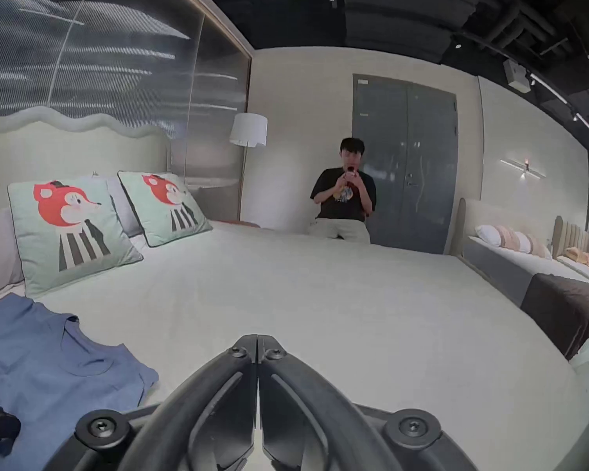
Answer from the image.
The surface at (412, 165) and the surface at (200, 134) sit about 8.0 ft from each other.
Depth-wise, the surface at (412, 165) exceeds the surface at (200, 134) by 2.2 ft.
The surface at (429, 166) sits 8.0 ft from the camera.
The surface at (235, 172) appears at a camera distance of 8.7 ft.
